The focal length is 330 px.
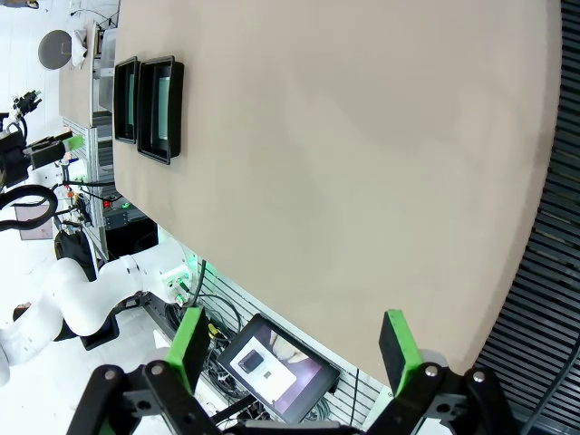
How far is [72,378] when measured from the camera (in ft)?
7.117

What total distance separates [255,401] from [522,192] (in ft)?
2.490

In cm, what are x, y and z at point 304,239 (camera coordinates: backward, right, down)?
(-39.7, 1.9, 1.5)

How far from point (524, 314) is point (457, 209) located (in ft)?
0.365

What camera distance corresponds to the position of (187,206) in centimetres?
57.4

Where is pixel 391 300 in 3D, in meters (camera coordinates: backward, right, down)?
(-0.331, 0.110, 0.079)

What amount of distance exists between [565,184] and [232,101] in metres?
0.403

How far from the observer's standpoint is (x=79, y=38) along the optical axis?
1.240 metres

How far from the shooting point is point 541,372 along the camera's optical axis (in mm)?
207

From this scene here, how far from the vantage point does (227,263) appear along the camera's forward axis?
52.6cm

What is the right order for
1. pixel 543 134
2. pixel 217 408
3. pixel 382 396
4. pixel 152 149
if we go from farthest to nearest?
pixel 217 408 > pixel 152 149 > pixel 382 396 > pixel 543 134

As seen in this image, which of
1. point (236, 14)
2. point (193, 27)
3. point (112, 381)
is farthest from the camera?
point (193, 27)

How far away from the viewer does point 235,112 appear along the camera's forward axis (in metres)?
0.428

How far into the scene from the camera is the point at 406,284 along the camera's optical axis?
31.5 centimetres

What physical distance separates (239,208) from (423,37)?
33.3cm

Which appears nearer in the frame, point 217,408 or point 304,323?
point 304,323

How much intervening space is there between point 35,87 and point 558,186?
3434mm

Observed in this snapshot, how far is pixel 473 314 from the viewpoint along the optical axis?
270 millimetres

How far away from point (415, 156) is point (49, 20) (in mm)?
3459

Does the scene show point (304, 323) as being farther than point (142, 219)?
No

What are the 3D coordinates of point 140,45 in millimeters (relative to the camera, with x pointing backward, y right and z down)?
(-587, -330, -401)

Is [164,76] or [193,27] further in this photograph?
[164,76]

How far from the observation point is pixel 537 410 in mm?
204
